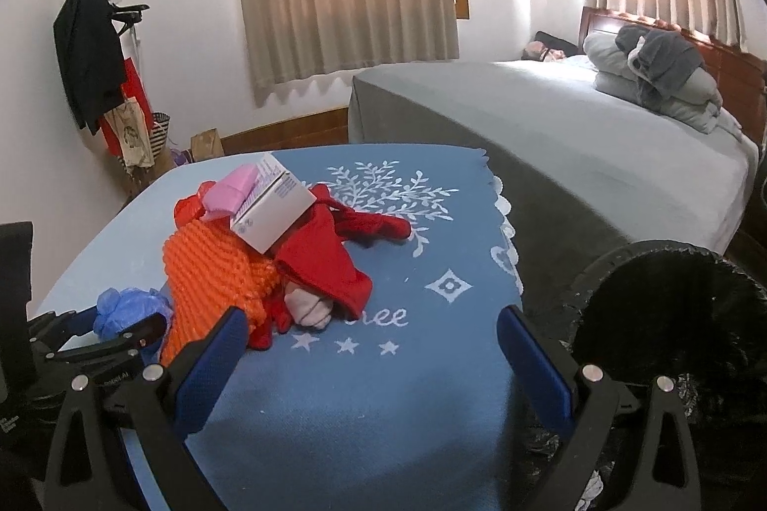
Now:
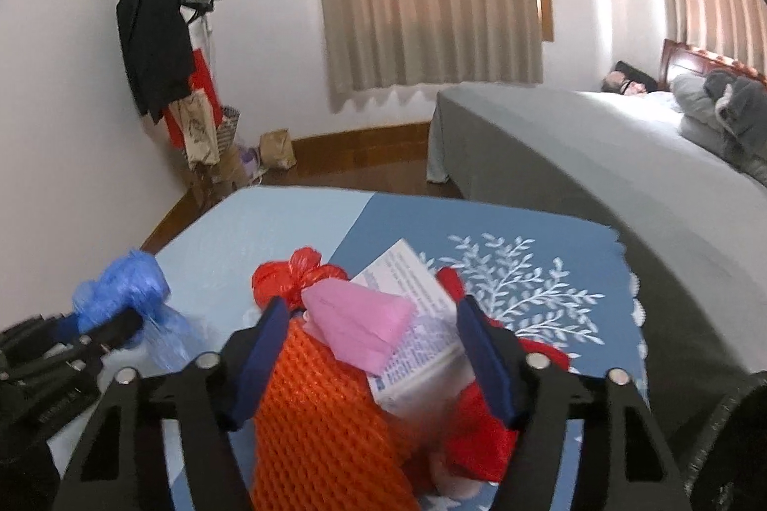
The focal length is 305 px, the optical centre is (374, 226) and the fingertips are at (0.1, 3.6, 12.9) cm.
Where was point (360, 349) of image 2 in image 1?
[225, 198]
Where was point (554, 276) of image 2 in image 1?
[414, 182]
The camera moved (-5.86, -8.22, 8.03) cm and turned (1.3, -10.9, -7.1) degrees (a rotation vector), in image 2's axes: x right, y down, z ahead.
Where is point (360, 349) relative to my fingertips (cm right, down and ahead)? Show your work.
Same point in image 1: (225, 198)
Lens distortion: too large to triangulate
Depth by eye ≈ 13.3 cm
Right of the camera ≈ -0.7 cm
Down from the camera ≈ 5.7 cm
Offset = (right, down, depth) − fingertips = (-0.7, 5.7, 13.3) − (0.1, 3.6, 12.9) = (-0.8, 2.1, 0.4) cm
Would closing now pinch that exact spot? no
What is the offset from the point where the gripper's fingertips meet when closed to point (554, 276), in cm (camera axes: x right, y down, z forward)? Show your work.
Same point in image 1: (414, 182)
Lens distortion: too large to triangulate
Depth by eye ≈ 25.5 cm
Right of the camera ≈ 17.5 cm
Down from the camera ≈ 4.8 cm
Offset = (right, down, depth) − fingertips = (17.5, 4.8, 25.5) − (0.1, 3.6, 12.9) = (17.4, 1.2, 12.6) cm
Would closing now pinch that exact spot? no
